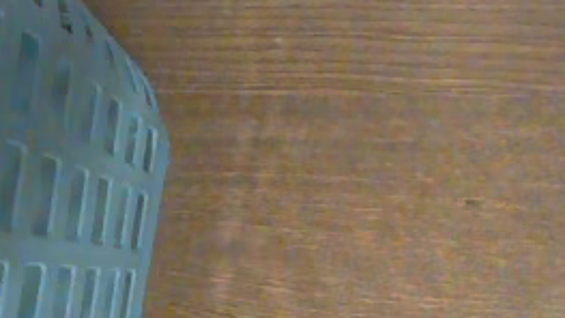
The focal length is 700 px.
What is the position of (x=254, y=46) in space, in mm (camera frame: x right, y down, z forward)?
(-15, -61, 391)

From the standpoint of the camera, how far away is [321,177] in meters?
0.366

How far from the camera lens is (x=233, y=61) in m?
0.392

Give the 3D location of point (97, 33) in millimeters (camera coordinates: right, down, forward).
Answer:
(-75, -51, 292)

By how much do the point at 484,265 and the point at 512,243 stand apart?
0.017 metres

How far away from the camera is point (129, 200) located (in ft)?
1.098

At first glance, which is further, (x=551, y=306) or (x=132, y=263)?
(x=132, y=263)

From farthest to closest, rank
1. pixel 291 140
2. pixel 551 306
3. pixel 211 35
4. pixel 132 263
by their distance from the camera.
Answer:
pixel 211 35 > pixel 291 140 > pixel 132 263 > pixel 551 306

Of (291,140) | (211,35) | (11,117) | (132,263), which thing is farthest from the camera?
(211,35)

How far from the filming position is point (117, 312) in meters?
0.332

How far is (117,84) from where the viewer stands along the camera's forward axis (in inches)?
11.87

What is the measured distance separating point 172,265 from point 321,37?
146 millimetres

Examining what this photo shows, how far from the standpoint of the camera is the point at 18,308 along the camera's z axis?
0.755ft

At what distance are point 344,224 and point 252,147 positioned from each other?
0.216ft

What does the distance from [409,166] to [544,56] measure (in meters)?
0.088

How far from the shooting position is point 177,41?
40.3cm

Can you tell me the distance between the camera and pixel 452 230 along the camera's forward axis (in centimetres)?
34.4

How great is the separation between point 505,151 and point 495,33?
6.3 cm

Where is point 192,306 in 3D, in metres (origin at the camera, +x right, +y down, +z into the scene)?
(-0.048, 0.078, 0.368)

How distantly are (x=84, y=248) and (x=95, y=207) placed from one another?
0.063 feet

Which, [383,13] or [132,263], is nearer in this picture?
[132,263]

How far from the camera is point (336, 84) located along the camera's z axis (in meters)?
0.375
